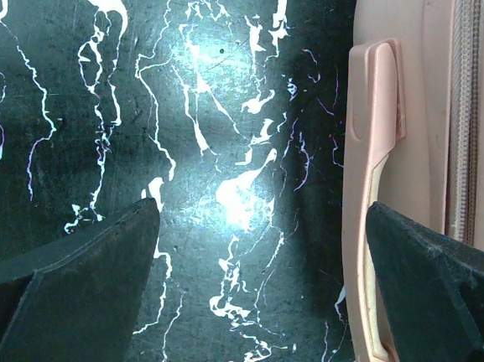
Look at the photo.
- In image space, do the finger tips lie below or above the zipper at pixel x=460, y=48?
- The finger tips appear below the zipper at pixel x=460, y=48 in the shot.
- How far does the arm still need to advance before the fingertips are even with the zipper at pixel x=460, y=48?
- Roughly 2.8 centimeters ahead of the tips.
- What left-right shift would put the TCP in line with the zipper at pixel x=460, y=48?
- Roughly 6.8 centimeters right for the zipper at pixel x=460, y=48.
